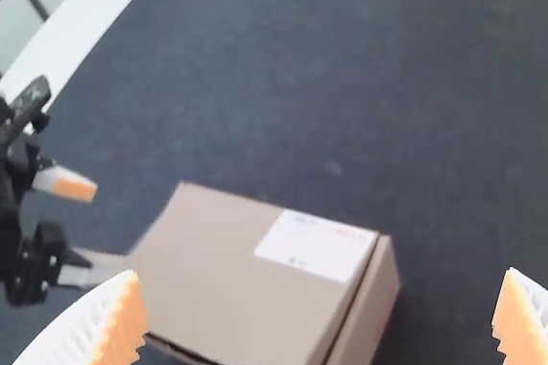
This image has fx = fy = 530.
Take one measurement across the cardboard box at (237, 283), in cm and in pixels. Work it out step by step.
Actual size ≈ 20.0 cm
Edges: (137, 244), (379, 338)
Size in the image = √((379 - 137)² + (338 - 244)²) = 260 px
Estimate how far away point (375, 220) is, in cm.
46.2
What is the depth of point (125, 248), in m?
0.513
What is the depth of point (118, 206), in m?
0.548
